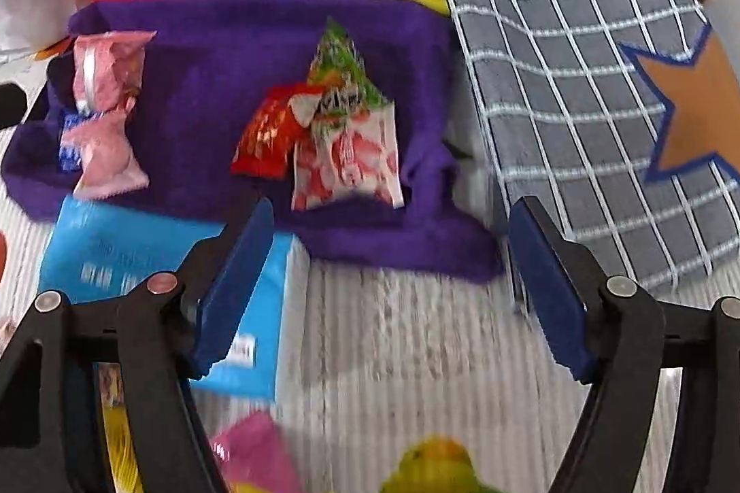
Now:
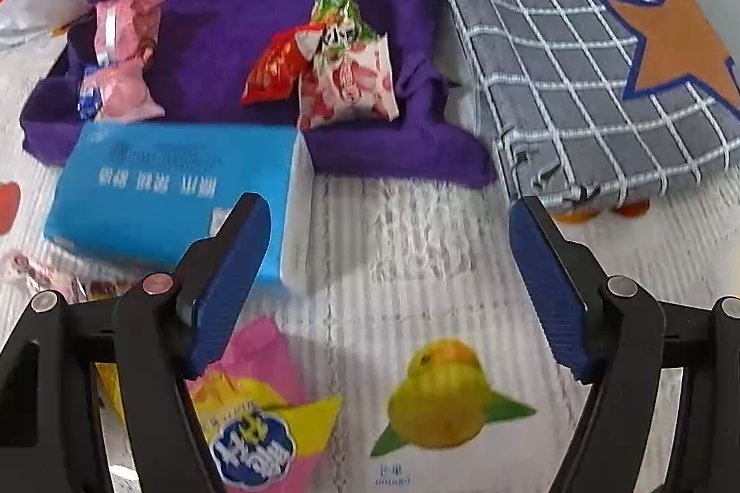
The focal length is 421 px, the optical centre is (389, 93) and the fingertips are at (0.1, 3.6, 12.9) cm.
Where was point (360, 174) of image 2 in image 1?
[359, 264]
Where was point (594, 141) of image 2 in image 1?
[610, 241]
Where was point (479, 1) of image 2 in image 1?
[500, 70]
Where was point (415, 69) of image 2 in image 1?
[423, 157]
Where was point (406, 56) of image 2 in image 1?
[414, 135]
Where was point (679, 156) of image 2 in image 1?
[693, 247]
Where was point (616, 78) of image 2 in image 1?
[639, 157]
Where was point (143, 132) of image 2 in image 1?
[125, 223]
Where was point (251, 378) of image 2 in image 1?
[249, 482]
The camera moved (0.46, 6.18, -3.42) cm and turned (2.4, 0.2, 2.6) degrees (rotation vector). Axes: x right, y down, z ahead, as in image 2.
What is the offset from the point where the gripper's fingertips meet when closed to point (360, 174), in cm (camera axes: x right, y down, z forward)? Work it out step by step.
In image 1: (359, 264)
Lens distortion: too large to triangulate
Estimated depth ≈ 26.8 cm
Right of the camera = (x − centre x) × depth ÷ focal length = (360 − 389) × 26.8 ÷ 421 = -1.8 cm
Down from the camera = (y − centre y) × depth ÷ focal length = (174 − 93) × 26.8 ÷ 421 = 5.2 cm
Offset = (right, down, depth) − fingertips = (-1.8, 5.2, 26.8) − (0.1, 3.6, 12.9) = (-1.9, 1.6, 13.9) cm
If I closed now, would that point be between the fingertips? no
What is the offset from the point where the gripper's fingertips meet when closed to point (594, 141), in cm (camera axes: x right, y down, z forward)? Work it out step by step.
In image 1: (610, 241)
Lens distortion: too large to triangulate
Estimated depth ≈ 25.1 cm
Right of the camera ≈ 13.4 cm
Down from the camera ≈ 3.2 cm
Offset = (right, down, depth) − fingertips = (13.4, 3.2, 25.1) − (0.1, 3.6, 12.9) = (13.3, -0.4, 12.2) cm
If I closed now, would that point be between the fingertips? no
